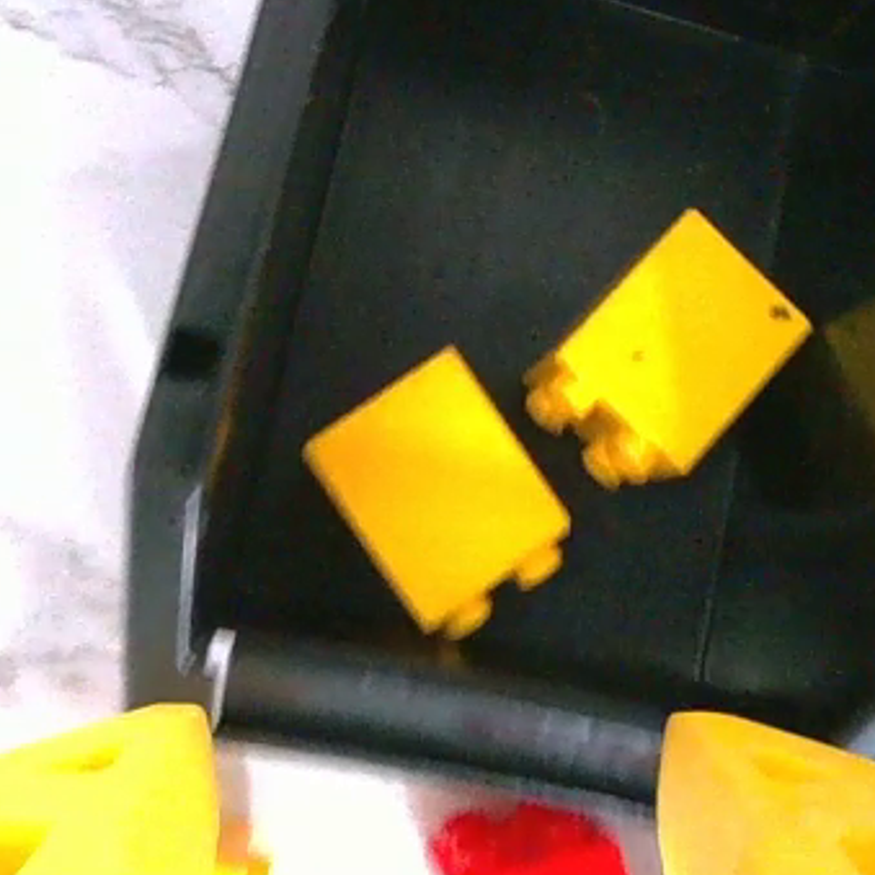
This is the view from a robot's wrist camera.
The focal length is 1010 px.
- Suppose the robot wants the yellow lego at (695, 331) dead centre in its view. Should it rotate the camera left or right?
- right
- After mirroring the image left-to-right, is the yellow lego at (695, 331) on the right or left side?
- left
